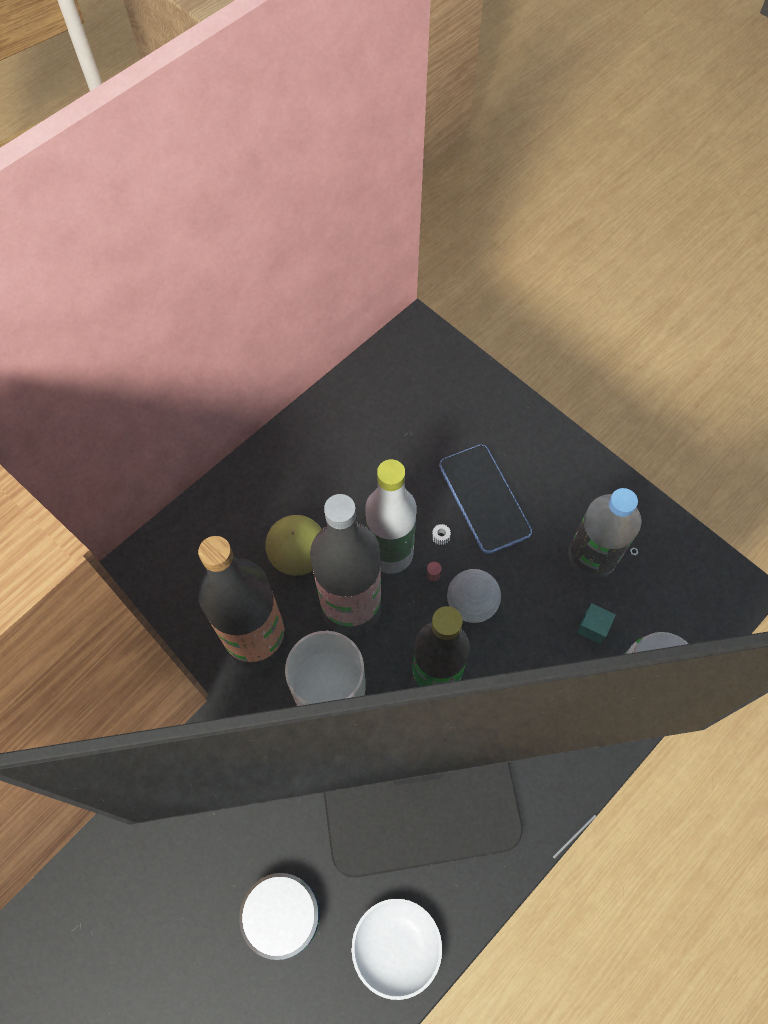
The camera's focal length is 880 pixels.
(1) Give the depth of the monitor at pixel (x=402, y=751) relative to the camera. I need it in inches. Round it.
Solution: 29 inches
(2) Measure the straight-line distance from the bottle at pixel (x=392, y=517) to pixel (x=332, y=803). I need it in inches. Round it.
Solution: 13 inches
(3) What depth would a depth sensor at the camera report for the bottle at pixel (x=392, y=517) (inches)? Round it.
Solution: 39 inches
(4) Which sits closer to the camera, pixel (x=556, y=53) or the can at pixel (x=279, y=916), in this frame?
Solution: The can at pixel (x=279, y=916)
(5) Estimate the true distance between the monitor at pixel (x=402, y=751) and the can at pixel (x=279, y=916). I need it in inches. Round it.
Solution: 13 inches
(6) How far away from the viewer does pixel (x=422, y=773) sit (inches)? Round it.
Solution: 35 inches
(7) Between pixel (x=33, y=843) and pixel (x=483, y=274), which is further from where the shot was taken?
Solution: Pixel (x=483, y=274)
